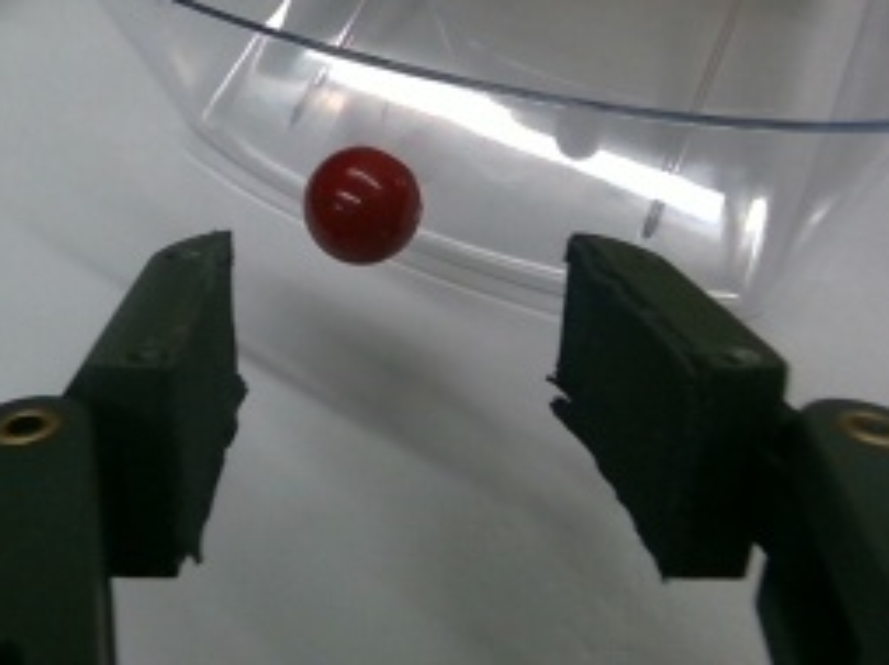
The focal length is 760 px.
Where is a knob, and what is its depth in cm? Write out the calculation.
Location: (362, 204)
Endpoints: (302, 206), (421, 206)
Size in pixels = 421 - 302 = 119 px
True size ≈ 1.7 cm
Distance from the camera = focal length × true size / size in pixels = 760 × 1.7 / 119 = 10.9 cm
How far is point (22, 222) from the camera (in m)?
0.163
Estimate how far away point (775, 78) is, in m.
0.159
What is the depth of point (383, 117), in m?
0.167
